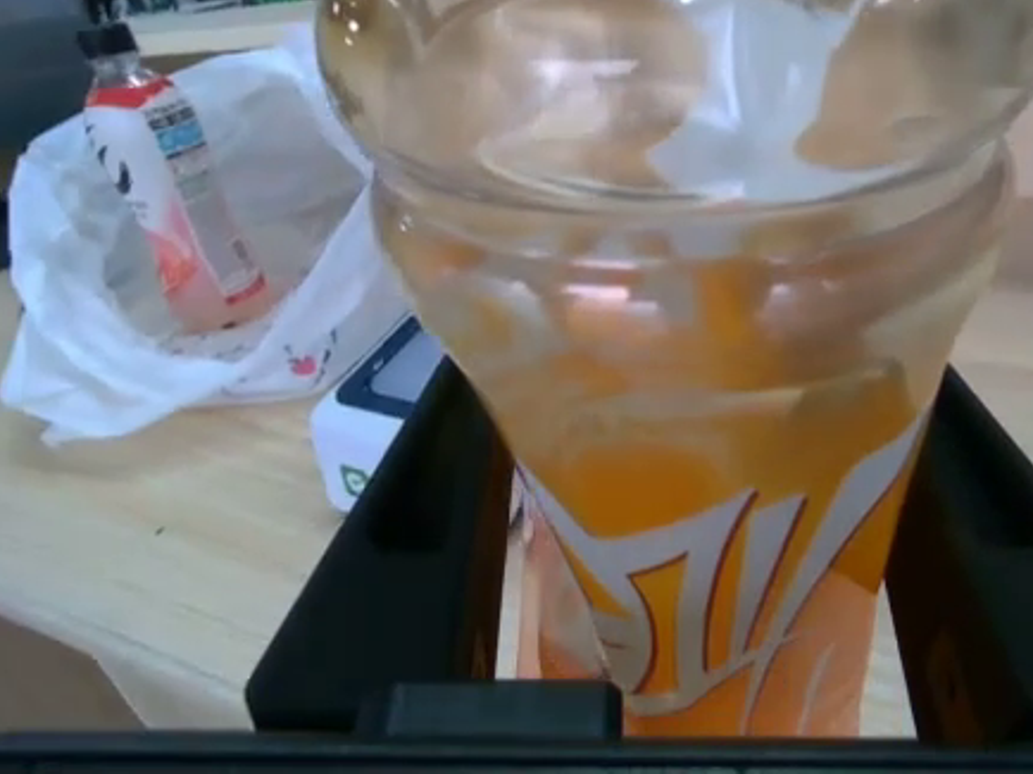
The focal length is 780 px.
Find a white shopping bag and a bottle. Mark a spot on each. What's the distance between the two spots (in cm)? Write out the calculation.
White shopping bag: pixel (103, 370), depth ≈ 48.7 cm
Bottle: pixel (141, 117), depth ≈ 49.9 cm
Difference in the image plane ≈ 16.3 cm
Depth difference = 49.9 - 48.7 = 1.2 cm
Total distance = √(difference in the image plane² + depth difference²) = √(16.3² + 1.2²) = 16.3 cm
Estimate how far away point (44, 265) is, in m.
0.518
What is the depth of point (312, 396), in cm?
48.3
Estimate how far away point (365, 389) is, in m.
0.367
